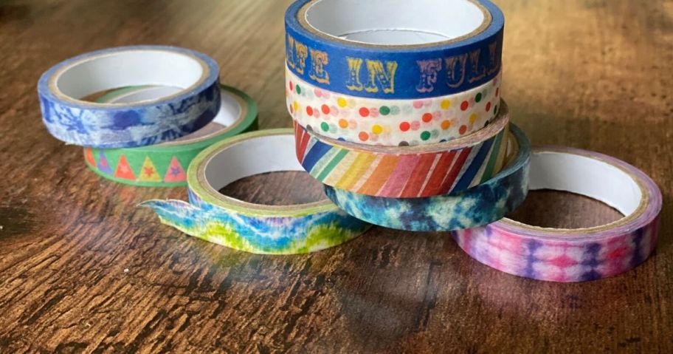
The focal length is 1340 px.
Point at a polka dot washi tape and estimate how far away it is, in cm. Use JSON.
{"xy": [391, 114], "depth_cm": 29.9}
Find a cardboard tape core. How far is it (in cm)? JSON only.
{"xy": [128, 72], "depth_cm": 40.2}
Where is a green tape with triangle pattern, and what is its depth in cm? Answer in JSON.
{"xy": [171, 151], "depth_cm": 35.7}
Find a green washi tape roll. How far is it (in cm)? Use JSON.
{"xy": [249, 215], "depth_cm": 31.9}
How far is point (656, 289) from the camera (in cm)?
30.8
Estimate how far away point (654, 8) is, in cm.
50.3
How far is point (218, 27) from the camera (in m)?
0.484
